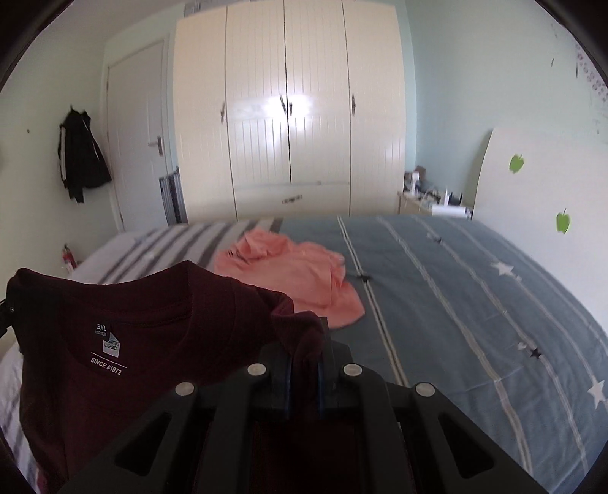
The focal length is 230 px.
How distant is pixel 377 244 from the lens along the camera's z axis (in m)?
0.741

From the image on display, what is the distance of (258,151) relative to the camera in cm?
137.0

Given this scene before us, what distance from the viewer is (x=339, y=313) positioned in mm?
471

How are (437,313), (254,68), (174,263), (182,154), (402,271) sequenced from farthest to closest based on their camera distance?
(182,154) → (254,68) → (174,263) → (402,271) → (437,313)

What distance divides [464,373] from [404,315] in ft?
0.605

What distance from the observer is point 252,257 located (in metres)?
0.582

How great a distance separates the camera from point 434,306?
0.470m

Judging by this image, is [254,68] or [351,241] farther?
[254,68]

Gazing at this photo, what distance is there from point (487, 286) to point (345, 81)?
4.604 ft

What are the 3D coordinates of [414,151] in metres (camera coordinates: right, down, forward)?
(1.014, -1.051, 1.828)

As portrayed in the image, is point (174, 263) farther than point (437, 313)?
Yes

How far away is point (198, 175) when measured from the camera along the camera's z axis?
1419 millimetres

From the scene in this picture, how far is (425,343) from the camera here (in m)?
0.385

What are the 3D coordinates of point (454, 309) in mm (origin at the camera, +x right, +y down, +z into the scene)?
(346, 103, 456)

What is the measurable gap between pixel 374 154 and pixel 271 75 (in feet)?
2.834

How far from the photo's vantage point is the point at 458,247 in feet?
2.360

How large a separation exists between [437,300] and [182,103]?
5.793ft
